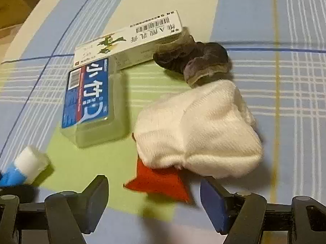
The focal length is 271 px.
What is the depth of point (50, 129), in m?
0.28
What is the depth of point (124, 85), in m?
0.27
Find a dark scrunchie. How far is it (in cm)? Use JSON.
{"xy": [193, 64], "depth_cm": 22.3}
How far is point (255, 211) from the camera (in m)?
0.08
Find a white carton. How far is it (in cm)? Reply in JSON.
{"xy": [129, 41], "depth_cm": 27.1}
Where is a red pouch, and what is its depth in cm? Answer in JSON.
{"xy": [160, 185], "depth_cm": 18.0}
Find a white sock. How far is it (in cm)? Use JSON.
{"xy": [201, 135], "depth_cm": 16.0}
